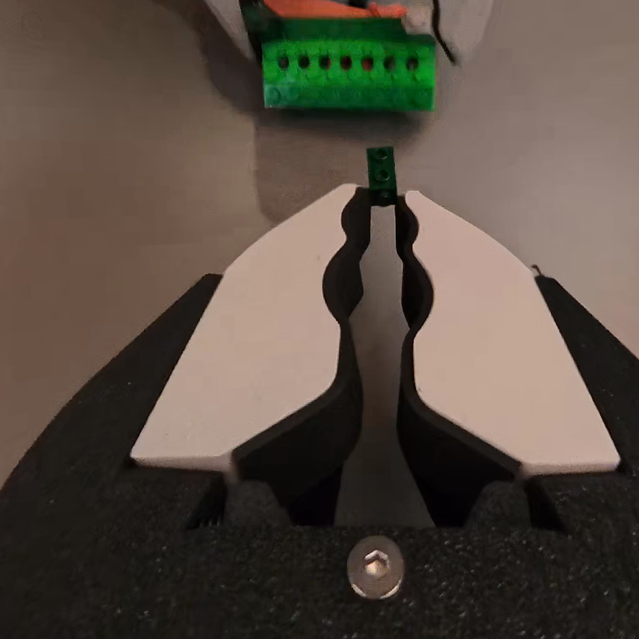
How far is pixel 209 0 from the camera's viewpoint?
15.3 centimetres

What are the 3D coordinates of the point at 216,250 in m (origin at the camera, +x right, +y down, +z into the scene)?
(-0.036, -0.027, 0.180)

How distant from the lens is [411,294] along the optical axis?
0.10 metres

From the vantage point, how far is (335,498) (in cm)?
15.5

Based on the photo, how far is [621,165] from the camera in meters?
0.17

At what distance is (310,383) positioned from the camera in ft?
0.25

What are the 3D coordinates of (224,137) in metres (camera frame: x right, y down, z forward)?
(-0.037, -0.074, 0.192)

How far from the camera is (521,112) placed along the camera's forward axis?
180mm

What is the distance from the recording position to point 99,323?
177 mm

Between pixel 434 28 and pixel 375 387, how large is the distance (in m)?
0.12

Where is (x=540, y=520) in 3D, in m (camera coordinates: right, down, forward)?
(0.028, 0.024, 0.063)

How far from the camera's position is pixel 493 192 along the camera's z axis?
0.17m

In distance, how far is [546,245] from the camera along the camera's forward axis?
166mm
